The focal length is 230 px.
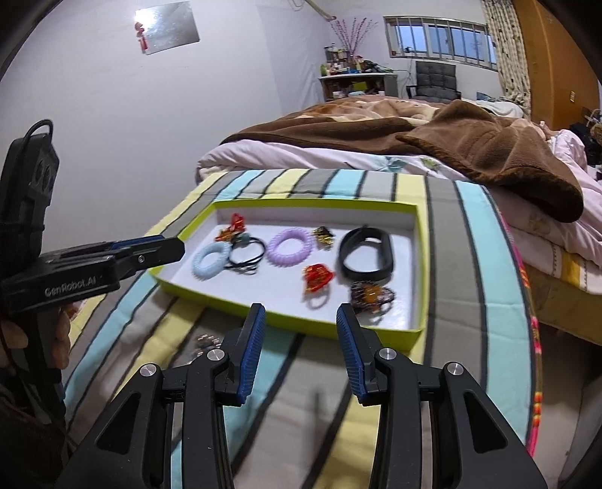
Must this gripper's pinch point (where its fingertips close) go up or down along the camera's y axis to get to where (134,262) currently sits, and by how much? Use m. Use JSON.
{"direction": "up", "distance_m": 0.030}

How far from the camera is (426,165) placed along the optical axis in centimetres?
44.3

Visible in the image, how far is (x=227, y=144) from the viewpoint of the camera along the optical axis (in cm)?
72.6

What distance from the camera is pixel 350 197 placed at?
0.317m

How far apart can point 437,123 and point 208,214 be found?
67.9 cm

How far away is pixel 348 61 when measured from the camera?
6.203 feet

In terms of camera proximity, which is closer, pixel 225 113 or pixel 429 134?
pixel 429 134

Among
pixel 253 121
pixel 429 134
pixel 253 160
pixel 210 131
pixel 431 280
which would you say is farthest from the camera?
pixel 253 121

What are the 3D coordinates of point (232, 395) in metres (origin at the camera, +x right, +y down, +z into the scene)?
(-0.022, 0.047, 0.063)

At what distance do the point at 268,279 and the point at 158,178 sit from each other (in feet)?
4.203

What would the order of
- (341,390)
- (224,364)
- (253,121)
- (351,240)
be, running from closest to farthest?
(224,364) < (341,390) < (351,240) < (253,121)

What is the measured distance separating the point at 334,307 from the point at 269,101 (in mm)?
1909

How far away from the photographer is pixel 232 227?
0.298 metres

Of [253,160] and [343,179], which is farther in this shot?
[253,160]

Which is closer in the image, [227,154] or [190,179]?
[227,154]

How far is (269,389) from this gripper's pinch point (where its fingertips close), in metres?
0.074

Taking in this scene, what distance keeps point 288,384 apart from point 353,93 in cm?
256.5

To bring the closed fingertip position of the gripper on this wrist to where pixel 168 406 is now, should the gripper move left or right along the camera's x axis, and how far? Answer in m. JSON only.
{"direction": "left", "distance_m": 0.049}

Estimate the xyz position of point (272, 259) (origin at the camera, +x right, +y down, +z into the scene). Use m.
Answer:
(-0.029, 0.007, 0.246)

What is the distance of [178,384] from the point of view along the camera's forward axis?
0.064 metres

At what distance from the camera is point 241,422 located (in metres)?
0.133

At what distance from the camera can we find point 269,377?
0.160 meters

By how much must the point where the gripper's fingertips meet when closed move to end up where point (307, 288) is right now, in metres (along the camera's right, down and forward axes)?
(0.006, -0.005, 0.073)

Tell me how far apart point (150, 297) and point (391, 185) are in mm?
375

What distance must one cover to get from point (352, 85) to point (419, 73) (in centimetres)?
75.8

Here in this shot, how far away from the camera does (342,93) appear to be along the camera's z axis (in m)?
2.024

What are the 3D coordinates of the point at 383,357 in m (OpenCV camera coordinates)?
(0.031, 0.038, 0.075)
